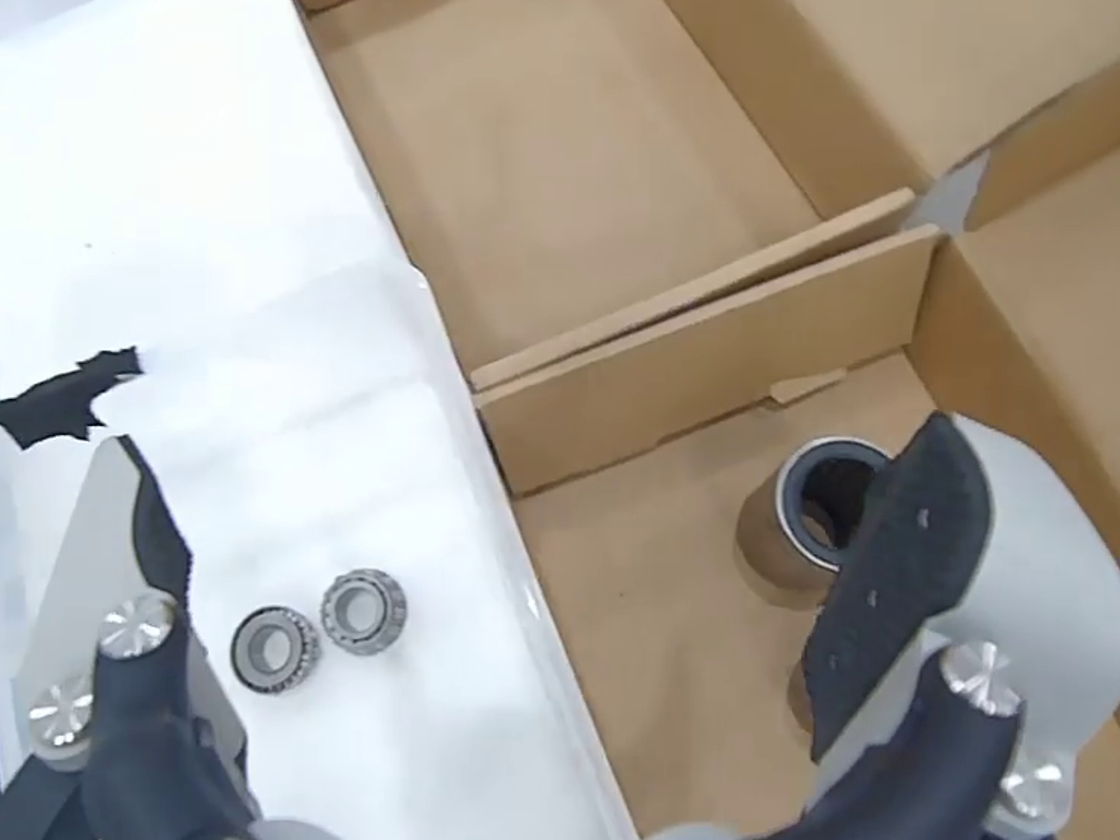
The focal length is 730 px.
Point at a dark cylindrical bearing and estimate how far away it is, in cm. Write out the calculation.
Pixel: (275, 647)
Opposite edges: (241, 682), (305, 618)
Apparent size = sqrt((305 - 241)^2 + (682 - 618)^2) = 91 px
True size: about 3.9 cm
Distance from the camera = focal length * true size / apparent size = 730 * 3.9 / 91 = 31.3 cm
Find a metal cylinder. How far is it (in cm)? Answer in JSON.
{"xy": [798, 525], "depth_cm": 25.5}
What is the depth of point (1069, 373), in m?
0.26
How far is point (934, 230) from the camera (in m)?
0.29
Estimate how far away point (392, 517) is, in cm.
34.7
